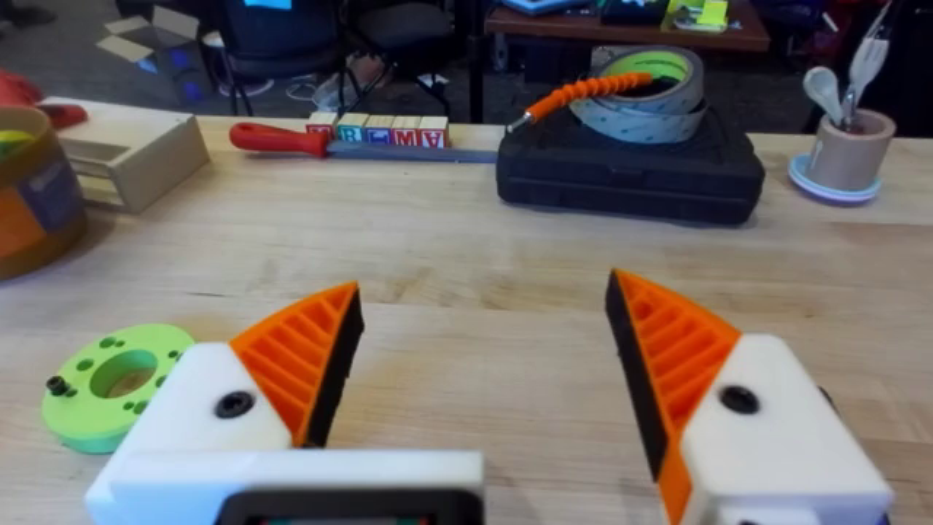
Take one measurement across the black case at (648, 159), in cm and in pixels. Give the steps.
True size ≈ 22.3 cm
Endpoints: (500, 145), (763, 171)
Apparent size = √((763 - 500)² + (171 - 145)²) = 264 px
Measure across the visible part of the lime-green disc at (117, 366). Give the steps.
True size ≈ 8.5 cm
Endpoints: (63, 441), (148, 324)
Apparent size = √((148 - 63)² + (441 - 324)²) = 145 px
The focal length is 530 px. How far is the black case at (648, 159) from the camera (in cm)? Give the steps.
Depth = focal length × true size / apparent size = 530 × 22.3 / 264 = 44.8 cm
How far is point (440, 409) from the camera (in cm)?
33.6
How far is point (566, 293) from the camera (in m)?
0.42
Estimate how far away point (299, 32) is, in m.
2.05
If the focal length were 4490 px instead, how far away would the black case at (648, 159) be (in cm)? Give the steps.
Depth = focal length × true size / apparent size = 4490 × 22.3 / 264 = 379.3 cm
